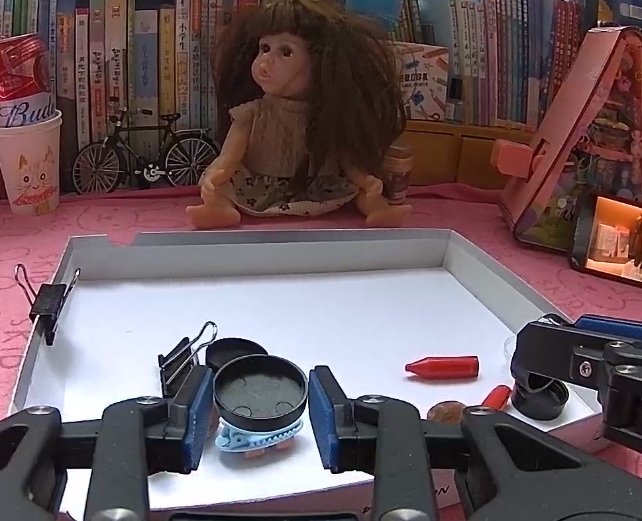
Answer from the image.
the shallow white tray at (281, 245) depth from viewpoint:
35.9 centimetres
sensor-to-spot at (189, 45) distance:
50.9 centimetres
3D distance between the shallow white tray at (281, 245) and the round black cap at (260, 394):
20.5 centimetres
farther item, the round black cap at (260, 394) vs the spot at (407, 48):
The spot at (407, 48)
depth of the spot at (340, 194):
49.2 centimetres
